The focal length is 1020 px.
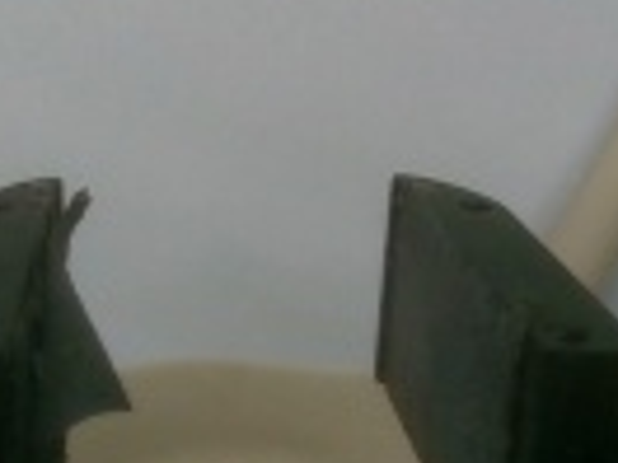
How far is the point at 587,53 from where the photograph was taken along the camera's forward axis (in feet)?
0.772

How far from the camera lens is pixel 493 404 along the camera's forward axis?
83mm

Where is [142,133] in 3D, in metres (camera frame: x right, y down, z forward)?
(-0.036, -0.021, 0.218)

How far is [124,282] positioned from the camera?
0.645 feet

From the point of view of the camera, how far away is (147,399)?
6.55 inches

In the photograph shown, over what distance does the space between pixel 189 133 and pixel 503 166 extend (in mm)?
65

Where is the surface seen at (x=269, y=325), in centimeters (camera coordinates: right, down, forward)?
(-0.8, 1.7, 19.3)

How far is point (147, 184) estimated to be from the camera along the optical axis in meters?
0.211

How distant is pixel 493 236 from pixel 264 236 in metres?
0.113

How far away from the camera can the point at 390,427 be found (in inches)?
6.75

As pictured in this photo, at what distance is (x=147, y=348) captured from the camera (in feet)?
0.620

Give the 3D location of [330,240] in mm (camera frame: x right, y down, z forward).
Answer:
(3, 2, 204)

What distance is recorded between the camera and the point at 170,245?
20.2 cm

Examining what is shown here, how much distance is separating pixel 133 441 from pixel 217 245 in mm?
53

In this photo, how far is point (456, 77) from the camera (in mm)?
230
